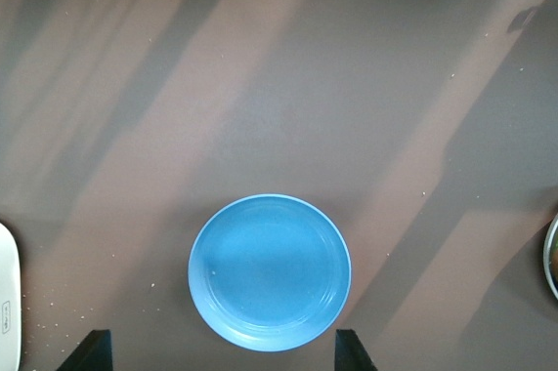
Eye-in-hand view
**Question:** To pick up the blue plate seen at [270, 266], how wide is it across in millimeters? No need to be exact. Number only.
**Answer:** 198

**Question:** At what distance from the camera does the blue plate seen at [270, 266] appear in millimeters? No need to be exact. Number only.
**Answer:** 483

